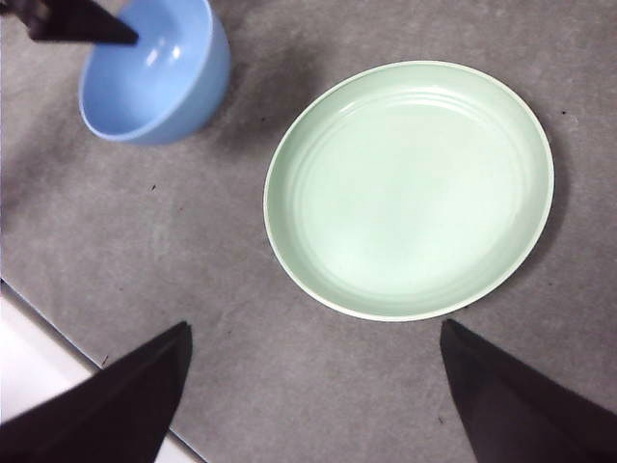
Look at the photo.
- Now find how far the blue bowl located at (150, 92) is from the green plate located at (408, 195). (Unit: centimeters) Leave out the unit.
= 24.6
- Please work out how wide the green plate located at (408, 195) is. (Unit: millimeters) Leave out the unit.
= 197
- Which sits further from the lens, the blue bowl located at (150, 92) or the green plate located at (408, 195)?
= blue bowl
